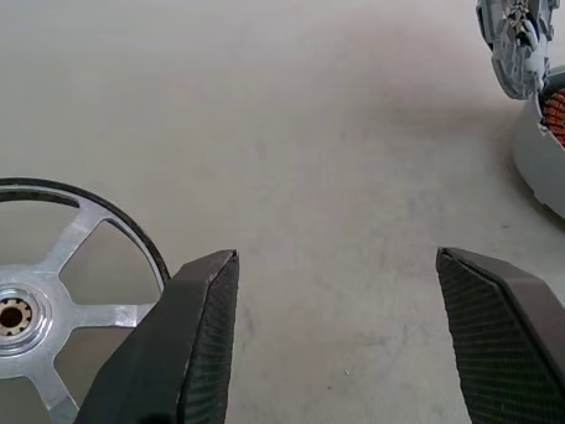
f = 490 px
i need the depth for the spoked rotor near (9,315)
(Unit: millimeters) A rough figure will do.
126 mm
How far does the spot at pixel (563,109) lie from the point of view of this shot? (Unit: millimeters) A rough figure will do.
213 mm
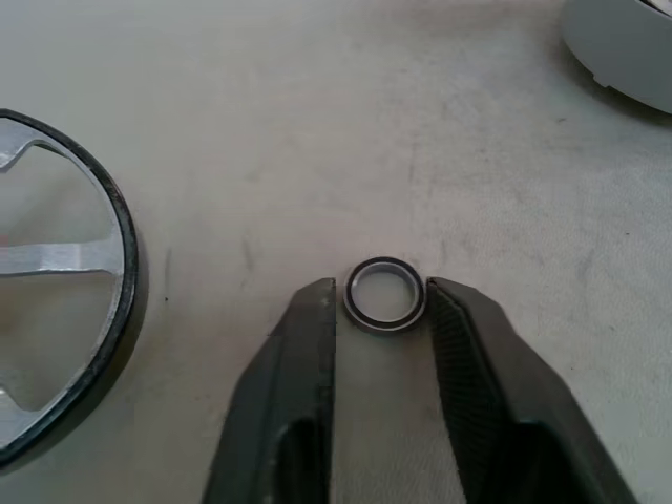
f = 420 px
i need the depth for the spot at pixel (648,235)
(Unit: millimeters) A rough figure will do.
111 mm
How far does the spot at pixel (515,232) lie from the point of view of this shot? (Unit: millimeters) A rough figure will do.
112 mm
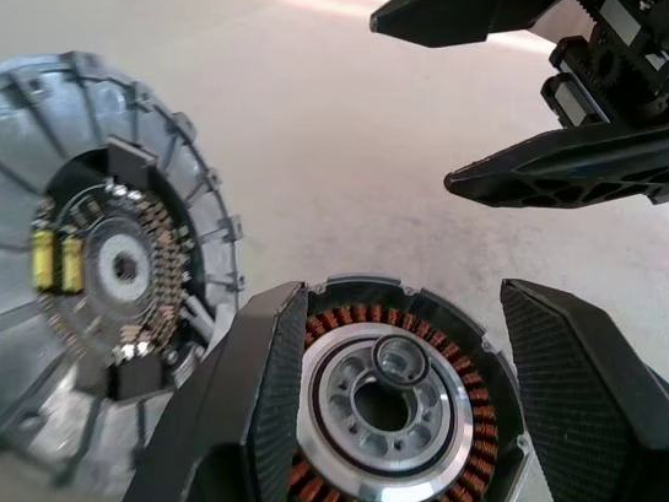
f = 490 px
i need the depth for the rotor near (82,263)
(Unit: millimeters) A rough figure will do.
99 mm
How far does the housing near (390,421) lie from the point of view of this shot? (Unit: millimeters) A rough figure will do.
154 mm
